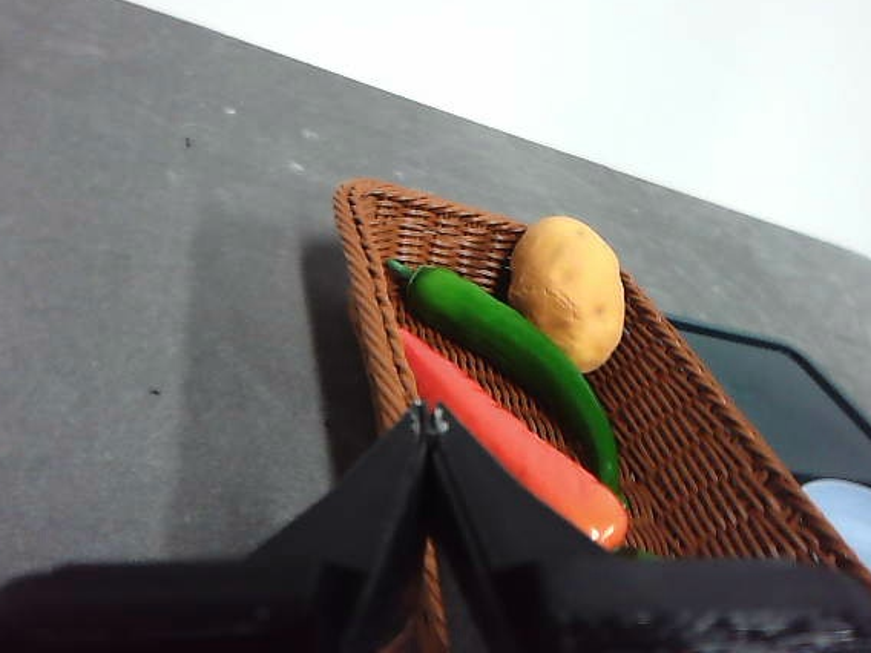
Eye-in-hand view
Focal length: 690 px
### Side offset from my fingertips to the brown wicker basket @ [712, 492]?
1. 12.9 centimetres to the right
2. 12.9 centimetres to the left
1. 12.9 centimetres to the right

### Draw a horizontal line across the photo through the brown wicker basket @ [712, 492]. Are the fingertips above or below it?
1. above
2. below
1. above

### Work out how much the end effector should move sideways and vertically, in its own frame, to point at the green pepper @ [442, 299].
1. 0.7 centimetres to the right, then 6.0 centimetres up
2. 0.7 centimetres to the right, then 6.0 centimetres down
2. 0.7 centimetres to the right, then 6.0 centimetres down

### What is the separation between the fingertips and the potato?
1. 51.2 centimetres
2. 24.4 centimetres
2. 24.4 centimetres

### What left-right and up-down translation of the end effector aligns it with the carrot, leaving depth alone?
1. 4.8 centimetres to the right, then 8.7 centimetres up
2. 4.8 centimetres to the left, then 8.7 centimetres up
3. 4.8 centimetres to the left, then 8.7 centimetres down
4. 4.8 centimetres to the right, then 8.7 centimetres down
4. 4.8 centimetres to the right, then 8.7 centimetres down

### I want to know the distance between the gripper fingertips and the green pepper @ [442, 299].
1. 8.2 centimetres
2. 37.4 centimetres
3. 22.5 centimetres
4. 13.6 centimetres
3. 22.5 centimetres

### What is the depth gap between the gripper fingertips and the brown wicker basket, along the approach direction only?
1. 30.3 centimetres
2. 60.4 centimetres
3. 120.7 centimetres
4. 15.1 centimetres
4. 15.1 centimetres

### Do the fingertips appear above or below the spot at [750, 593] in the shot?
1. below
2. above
2. above

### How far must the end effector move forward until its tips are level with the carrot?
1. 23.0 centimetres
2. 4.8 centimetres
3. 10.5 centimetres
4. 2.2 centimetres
3. 10.5 centimetres

